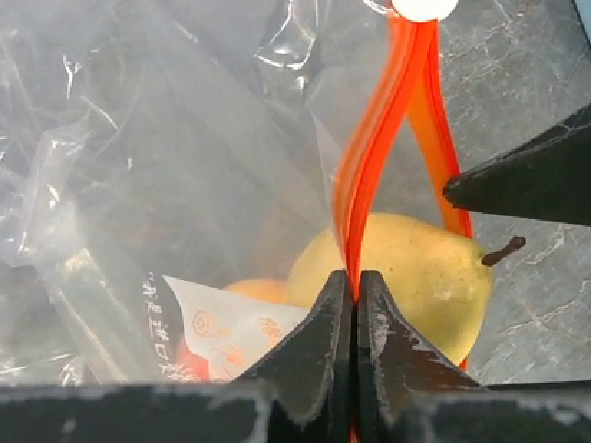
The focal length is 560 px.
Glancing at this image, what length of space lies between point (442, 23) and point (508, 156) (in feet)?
0.731

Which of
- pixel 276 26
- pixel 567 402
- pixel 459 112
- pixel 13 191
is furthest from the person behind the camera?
pixel 459 112

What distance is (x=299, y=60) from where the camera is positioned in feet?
1.179

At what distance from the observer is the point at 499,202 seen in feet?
0.712

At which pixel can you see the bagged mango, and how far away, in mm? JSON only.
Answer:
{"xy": [399, 275], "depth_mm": 192}

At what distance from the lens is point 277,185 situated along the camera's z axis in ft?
1.133

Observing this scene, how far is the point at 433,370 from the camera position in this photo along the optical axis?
0.268 feet

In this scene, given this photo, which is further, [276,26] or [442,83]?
[442,83]

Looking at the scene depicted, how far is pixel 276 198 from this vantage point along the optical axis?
0.344 m

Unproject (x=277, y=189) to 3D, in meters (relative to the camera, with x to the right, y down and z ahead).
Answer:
(-0.010, -0.019, 0.345)

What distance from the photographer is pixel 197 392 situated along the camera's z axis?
0.035m

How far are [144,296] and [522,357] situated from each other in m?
0.249

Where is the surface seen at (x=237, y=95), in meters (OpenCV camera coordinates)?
(-0.035, -0.078, 0.349)

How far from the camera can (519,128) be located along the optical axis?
392mm

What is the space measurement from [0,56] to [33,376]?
0.577 feet

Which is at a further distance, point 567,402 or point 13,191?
point 13,191

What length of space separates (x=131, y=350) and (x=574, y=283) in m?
0.299

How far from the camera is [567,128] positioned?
18.7 centimetres
